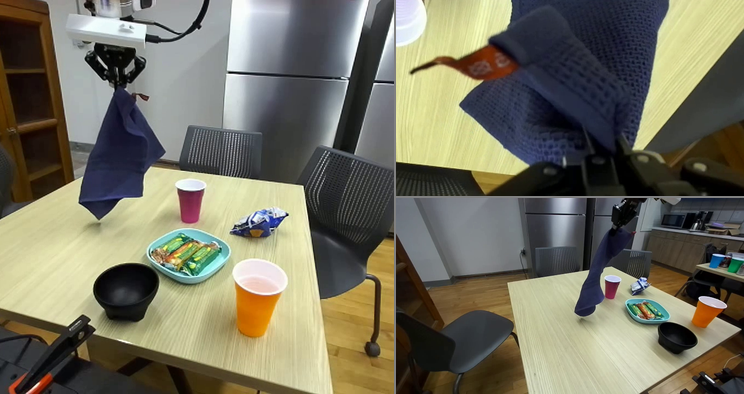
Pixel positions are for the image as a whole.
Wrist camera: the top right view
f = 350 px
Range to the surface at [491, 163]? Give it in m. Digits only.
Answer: 0.77
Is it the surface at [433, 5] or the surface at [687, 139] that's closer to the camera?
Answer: surface at [433, 5]
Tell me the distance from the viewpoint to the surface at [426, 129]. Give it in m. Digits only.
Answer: 0.66
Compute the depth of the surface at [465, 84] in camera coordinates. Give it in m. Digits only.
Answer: 0.60
